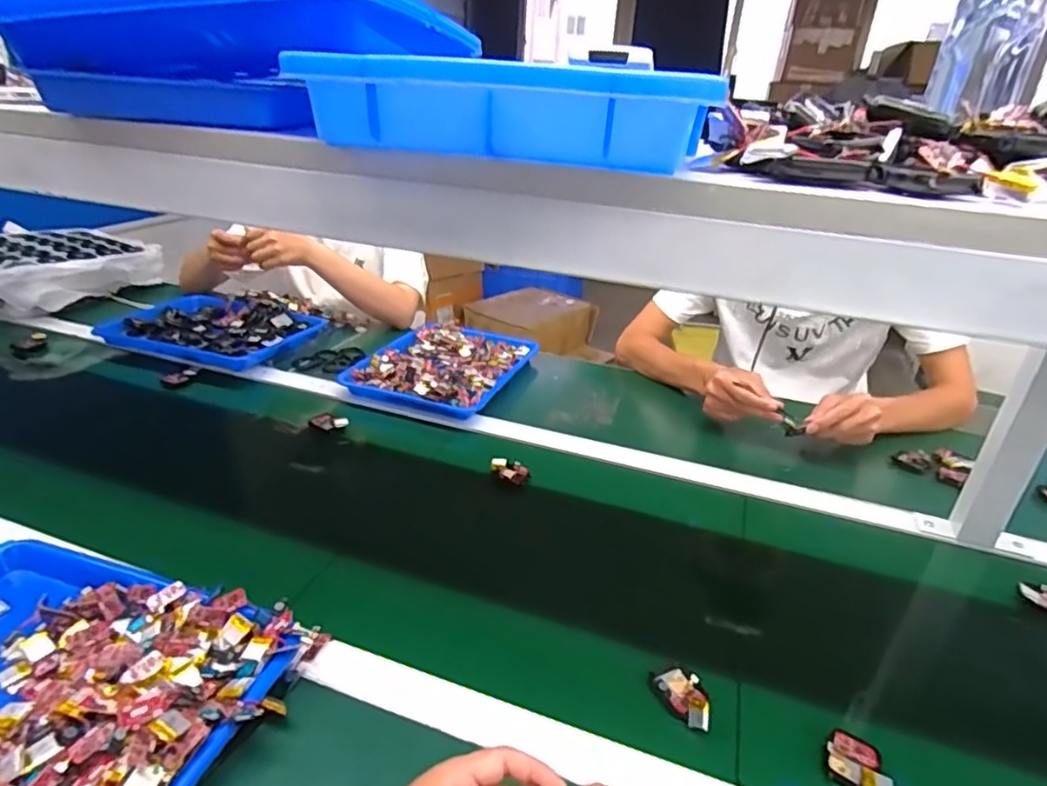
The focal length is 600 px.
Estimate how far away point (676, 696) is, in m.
0.494
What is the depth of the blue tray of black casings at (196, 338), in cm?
113.1
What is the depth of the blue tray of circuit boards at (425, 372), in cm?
105.5
